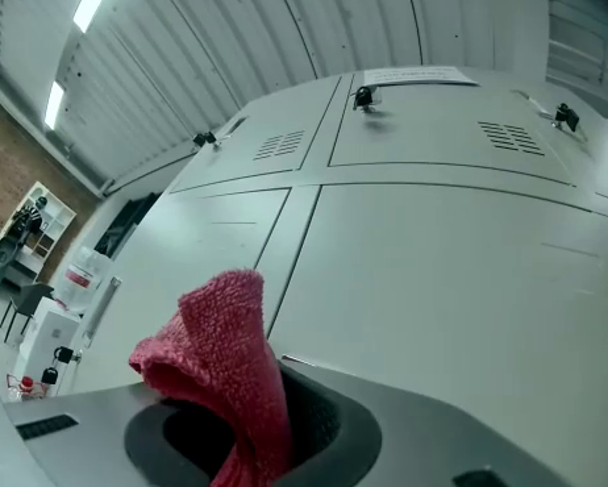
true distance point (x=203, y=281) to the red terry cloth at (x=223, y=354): 5.1 in.
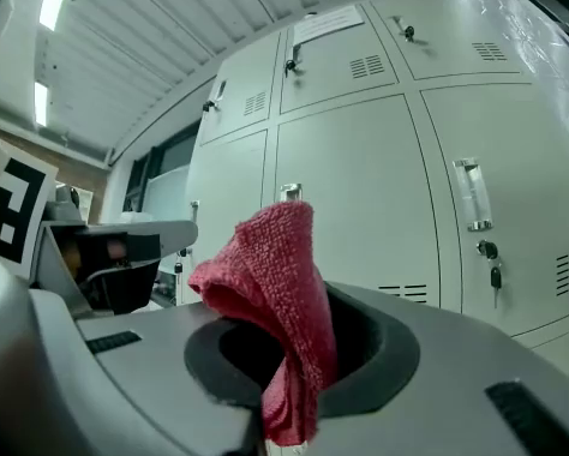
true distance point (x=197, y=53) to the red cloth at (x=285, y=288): 91.8 in.
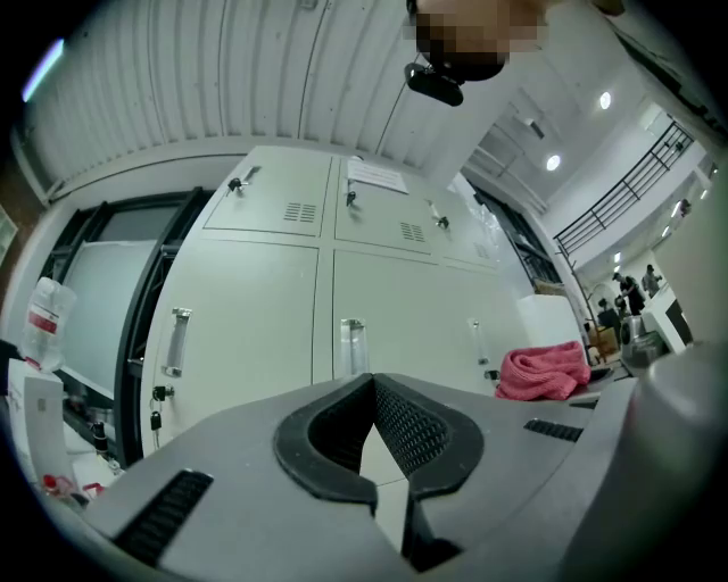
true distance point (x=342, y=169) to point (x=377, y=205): 7.8 in.
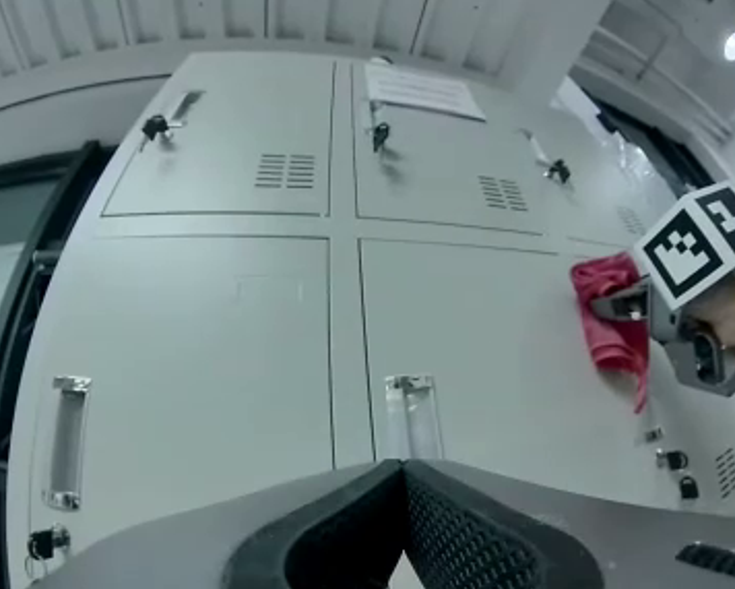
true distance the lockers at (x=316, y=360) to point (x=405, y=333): 3.3 in.
